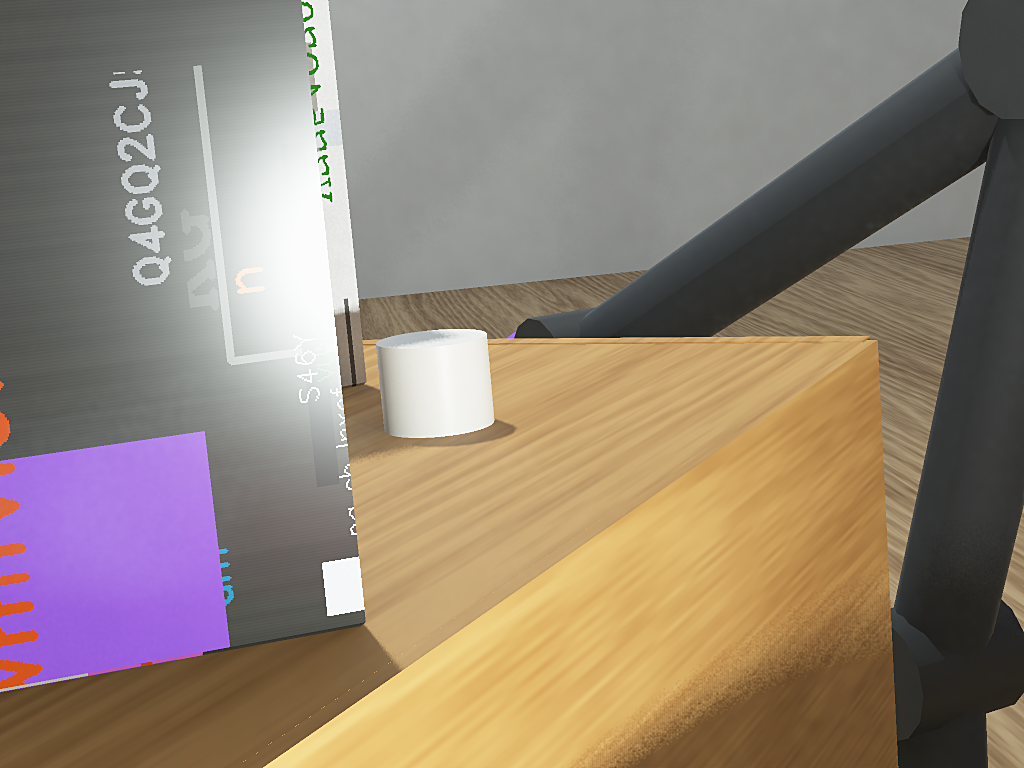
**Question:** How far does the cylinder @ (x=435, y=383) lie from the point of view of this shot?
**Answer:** 455 millimeters.

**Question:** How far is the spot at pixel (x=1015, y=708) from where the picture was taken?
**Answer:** 1082 millimeters.

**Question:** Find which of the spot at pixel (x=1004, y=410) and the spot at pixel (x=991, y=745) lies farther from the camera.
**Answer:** The spot at pixel (x=991, y=745).

